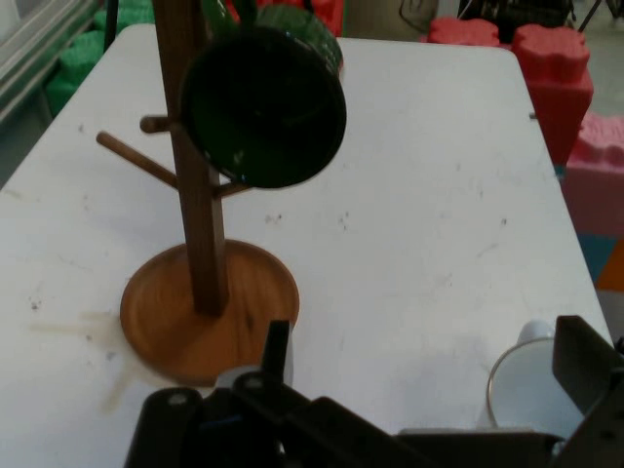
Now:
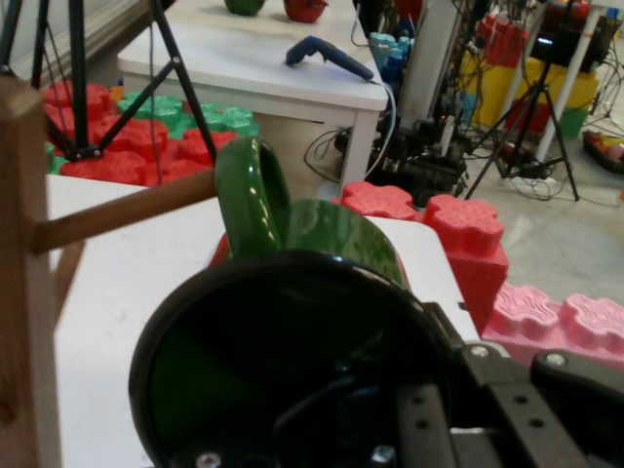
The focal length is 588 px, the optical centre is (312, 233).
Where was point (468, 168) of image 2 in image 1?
[575, 8]
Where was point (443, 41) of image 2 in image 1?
out of view
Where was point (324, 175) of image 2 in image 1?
[420, 28]
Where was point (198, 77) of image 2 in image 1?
out of view
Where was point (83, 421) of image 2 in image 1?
hidden
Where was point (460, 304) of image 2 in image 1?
[531, 115]
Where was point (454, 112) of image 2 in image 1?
out of view
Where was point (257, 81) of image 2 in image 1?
out of view
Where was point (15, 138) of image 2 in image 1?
out of view
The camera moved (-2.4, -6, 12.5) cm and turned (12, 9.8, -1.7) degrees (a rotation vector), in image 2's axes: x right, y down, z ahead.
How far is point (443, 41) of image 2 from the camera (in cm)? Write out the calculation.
In image 1: out of view, so can't triangulate
Depth by eye ≈ 207.0 cm
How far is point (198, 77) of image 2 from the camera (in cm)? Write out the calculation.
In image 1: out of view, so can't triangulate
Depth by eye ≈ 130.1 cm
